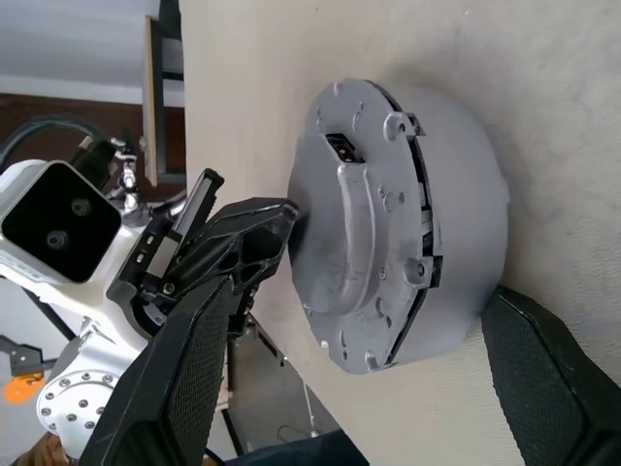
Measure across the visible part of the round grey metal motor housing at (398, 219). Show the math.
Real size ≈ 7.0 cm
Edge pixels: (398, 86), (398, 363)
Size in the image = 363 - 86 = 277 px
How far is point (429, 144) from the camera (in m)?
0.083
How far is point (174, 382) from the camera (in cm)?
6.5
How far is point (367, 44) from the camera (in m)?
0.149
